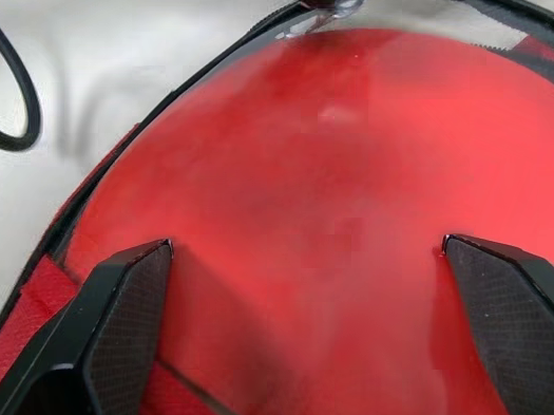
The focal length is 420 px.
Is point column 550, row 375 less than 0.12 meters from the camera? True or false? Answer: true
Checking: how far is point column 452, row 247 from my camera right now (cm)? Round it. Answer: 10 centimeters.
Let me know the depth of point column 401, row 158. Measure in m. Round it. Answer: Point column 401, row 158 sits about 0.12 meters away.
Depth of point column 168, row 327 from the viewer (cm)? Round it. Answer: 9 centimeters, roughly.
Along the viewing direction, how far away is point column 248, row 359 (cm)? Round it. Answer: Estimated at 9 centimeters.
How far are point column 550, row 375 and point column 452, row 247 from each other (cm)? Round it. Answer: Roughly 4 centimeters.
